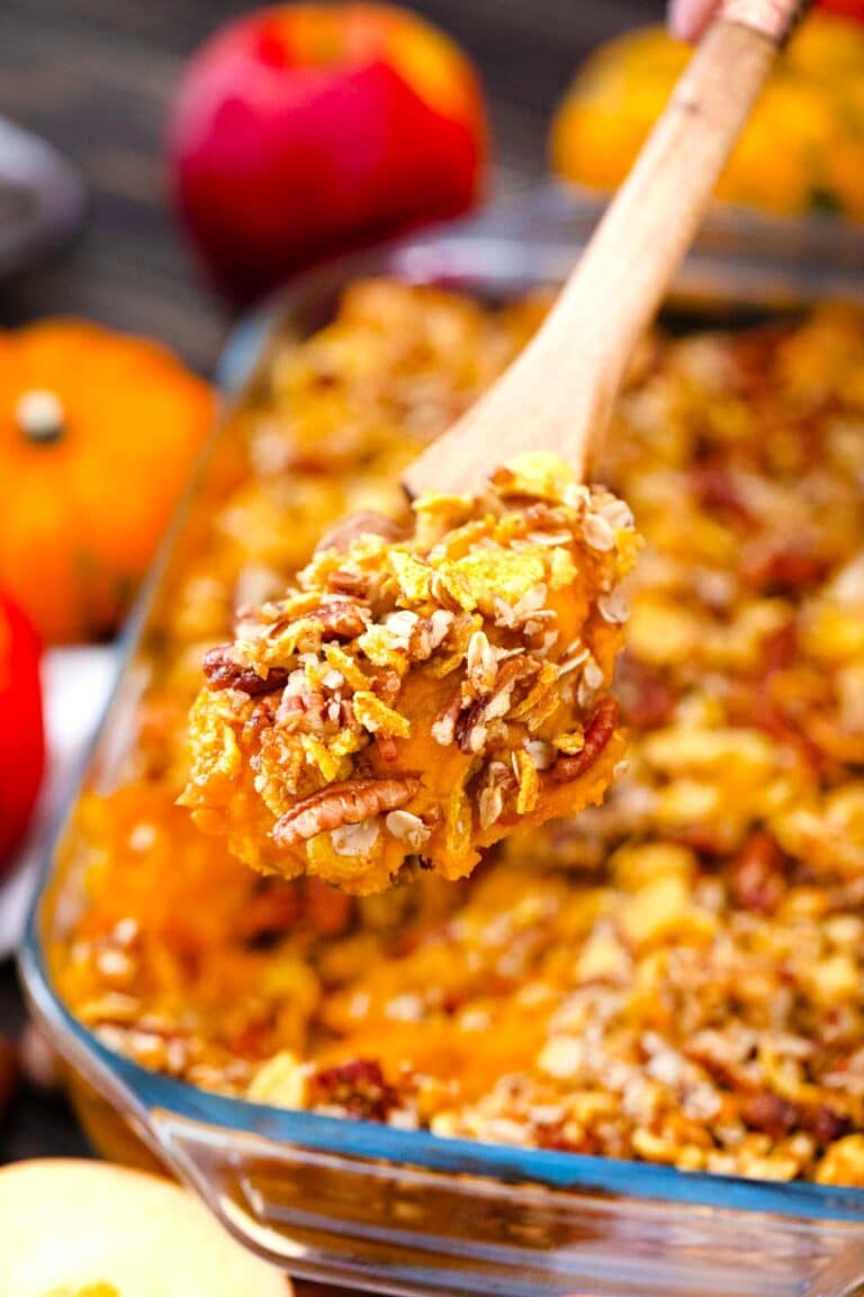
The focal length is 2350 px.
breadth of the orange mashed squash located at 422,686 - 0.058 metres
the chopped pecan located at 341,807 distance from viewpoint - 0.387 metres
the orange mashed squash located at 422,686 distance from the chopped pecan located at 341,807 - 0.028 metres
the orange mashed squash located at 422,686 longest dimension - 0.088 metres
